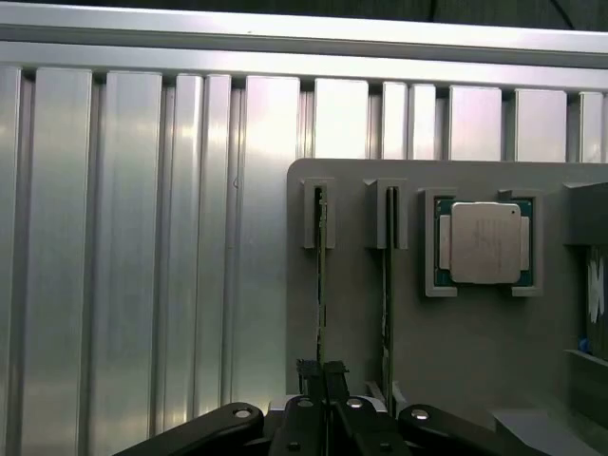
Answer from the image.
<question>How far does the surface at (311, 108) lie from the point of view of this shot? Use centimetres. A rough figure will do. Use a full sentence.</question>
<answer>The depth of the surface at (311, 108) is 22 cm.</answer>
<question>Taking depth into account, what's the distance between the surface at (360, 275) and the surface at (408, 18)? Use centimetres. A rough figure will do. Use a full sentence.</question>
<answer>The distance separating the surface at (360, 275) and the surface at (408, 18) is roughly 113 cm.</answer>
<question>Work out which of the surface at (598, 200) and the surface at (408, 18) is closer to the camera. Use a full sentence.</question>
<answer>Of the surface at (408, 18) and the surface at (598, 200), the one nearer the lens is the surface at (598, 200).</answer>
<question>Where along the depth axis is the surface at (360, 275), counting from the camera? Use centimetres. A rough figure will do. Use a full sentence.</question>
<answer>The picture puts the surface at (360, 275) at a depth of 21 cm.</answer>
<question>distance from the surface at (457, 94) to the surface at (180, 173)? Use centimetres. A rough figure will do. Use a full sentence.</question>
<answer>The real-world distance between the surface at (457, 94) and the surface at (180, 173) is approximately 17 cm.</answer>
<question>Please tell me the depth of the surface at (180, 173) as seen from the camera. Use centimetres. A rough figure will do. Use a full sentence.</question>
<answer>The surface at (180, 173) is at a depth of 21 cm.</answer>
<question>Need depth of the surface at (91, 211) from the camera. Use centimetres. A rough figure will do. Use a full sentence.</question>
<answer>The depth at the surface at (91, 211) is 21 cm.</answer>
